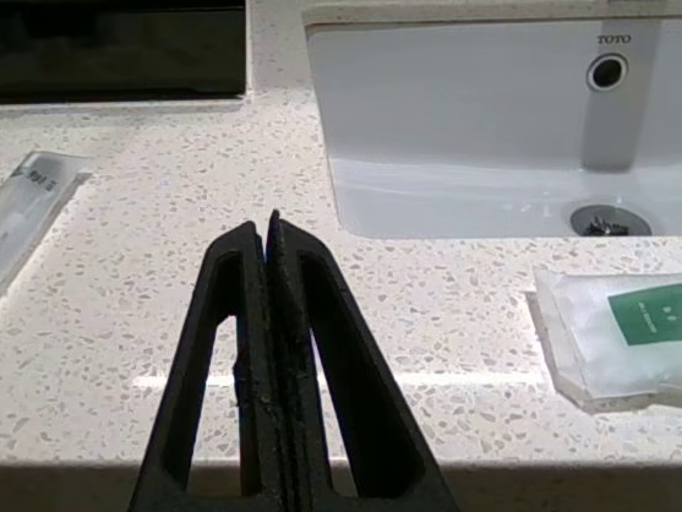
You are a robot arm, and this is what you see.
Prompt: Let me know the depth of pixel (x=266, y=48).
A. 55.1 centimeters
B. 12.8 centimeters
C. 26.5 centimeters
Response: A

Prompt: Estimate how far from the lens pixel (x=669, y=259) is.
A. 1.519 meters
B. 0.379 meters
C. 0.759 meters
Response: B

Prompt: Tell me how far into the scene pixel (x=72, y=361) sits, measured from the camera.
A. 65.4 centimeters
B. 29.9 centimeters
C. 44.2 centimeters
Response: B

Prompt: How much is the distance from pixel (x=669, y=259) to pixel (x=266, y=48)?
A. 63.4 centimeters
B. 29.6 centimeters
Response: B

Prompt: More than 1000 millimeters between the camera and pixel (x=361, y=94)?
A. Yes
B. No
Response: B

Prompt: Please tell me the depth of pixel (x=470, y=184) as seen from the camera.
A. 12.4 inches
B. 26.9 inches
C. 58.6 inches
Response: B

